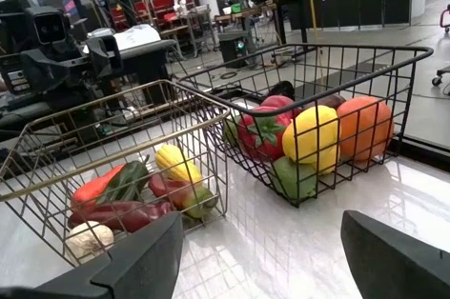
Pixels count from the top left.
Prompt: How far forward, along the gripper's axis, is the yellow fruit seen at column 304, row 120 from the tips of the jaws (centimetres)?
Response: About 23.2cm along the axis.

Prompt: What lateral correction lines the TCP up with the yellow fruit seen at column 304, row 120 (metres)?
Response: Just about 0.069m right.

